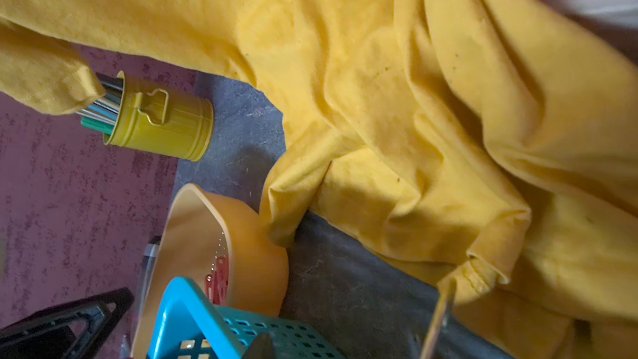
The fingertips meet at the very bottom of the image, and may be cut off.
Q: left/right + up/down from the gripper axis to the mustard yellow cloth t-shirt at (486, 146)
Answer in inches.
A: right by 2.6in, up by 1.2in
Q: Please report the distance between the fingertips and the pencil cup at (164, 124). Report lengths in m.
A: ~0.412m
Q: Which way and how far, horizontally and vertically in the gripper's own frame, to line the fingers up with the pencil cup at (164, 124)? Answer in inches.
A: left by 9.0in, down by 2.0in
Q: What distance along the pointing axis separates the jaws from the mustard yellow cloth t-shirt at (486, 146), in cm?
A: ~7.3cm
